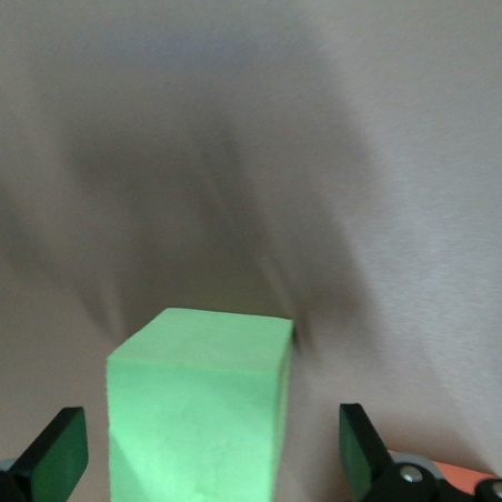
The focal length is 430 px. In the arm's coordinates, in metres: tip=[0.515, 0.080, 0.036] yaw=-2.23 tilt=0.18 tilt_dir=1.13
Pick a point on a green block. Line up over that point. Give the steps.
Green block: pixel (198, 422)
Where the gripper would land: (214, 410)
Gap right in the picture ≈ 0.000 m
Gap up in the picture ≈ 0.009 m (measured in the arm's xy plane; from this camera angle, the point appears below the landing spot)
Picture right, in the arm's axes = (cos(yaw), sin(yaw)) = (cos(-2.23), sin(-2.23)) = (-0.612, -0.790)
Picture up, in the arm's axes = (-sin(yaw), cos(yaw)) = (0.790, -0.612)
Move = gap right × picture right + gap up × picture up = 0.000 × (-0.612, -0.790) + 0.009 × (0.790, -0.612) = (0.007, -0.006) m
Goal = tip + move = (0.515, 0.080) + (0.007, -0.006) = (0.522, 0.074) m
Distance to move = √(0.007² + (-0.006)²) = 0.009 m
Lined up already (within 0.02 m)? 0.009 < 0.02, so yes
